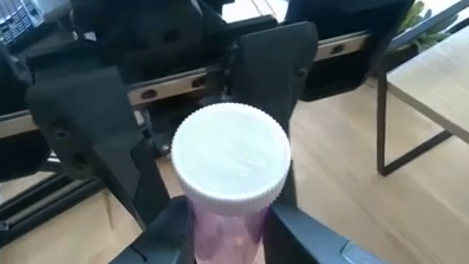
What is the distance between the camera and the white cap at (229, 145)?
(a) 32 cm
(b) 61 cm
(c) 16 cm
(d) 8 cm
d

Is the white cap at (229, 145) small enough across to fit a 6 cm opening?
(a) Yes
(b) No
a

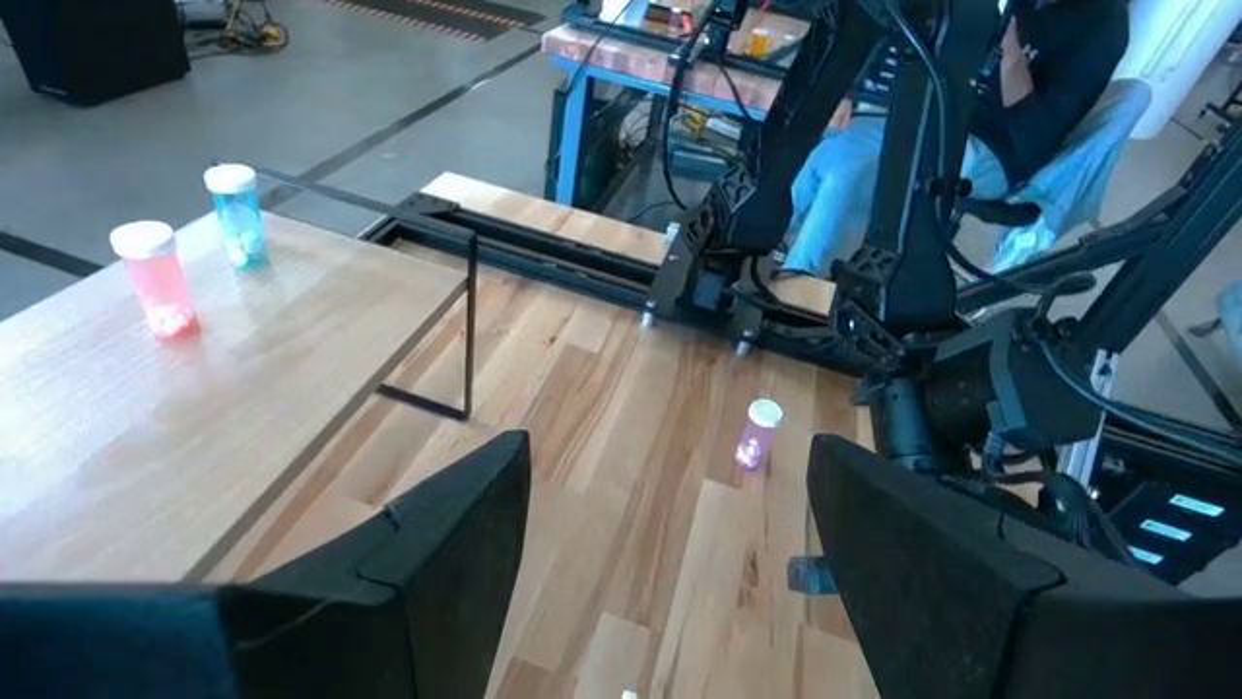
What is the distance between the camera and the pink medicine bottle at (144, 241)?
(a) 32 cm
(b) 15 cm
a

